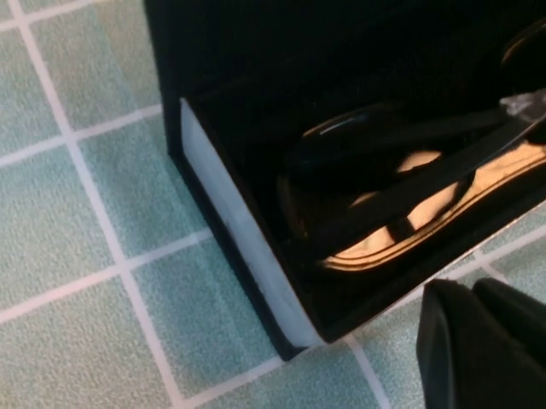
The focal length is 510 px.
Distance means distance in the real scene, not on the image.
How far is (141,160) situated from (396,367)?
0.314ft

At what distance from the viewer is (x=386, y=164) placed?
0.500 ft

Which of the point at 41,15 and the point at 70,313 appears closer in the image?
the point at 70,313

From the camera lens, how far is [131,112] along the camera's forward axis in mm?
159

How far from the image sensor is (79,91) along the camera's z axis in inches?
6.24

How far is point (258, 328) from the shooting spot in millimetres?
145

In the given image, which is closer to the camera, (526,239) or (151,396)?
(151,396)

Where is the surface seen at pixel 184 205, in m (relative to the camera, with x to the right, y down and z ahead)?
(-0.025, -0.002, 0.153)

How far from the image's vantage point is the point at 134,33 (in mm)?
167

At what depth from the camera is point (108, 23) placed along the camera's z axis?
0.167 m

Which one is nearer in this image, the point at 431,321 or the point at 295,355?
the point at 431,321

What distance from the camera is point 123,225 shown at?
0.487 feet

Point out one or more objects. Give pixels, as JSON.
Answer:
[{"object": "glasses", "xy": [401, 183]}]

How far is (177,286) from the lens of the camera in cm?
14.5

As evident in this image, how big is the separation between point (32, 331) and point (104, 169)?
4.9cm

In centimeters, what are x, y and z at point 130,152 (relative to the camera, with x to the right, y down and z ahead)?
(-4.2, -1.8, 15.5)

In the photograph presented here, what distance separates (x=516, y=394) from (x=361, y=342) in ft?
0.258
